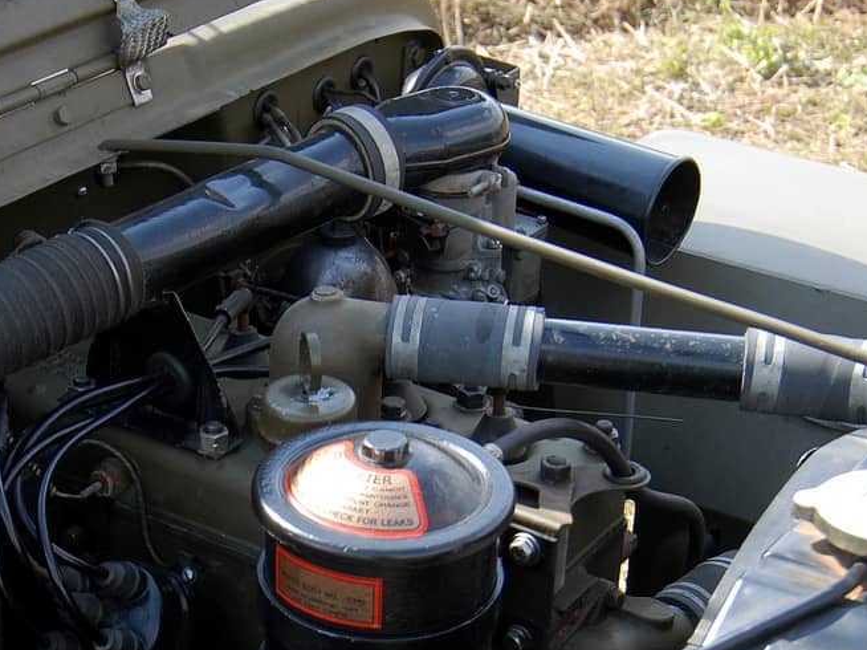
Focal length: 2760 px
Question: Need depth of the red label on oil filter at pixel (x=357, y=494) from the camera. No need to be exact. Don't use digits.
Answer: One hundred thirty centimetres

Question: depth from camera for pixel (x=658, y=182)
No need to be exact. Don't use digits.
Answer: One hundred seventy centimetres

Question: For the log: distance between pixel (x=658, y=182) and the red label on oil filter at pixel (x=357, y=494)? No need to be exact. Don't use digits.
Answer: Forty-nine centimetres

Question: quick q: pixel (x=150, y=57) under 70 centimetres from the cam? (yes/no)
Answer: No

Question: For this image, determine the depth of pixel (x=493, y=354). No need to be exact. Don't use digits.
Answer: One hundred forty-two centimetres

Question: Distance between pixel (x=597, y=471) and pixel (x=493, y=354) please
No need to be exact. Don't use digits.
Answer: Eight centimetres

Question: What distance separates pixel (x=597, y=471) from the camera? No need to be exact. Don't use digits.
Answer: One hundred forty-three centimetres

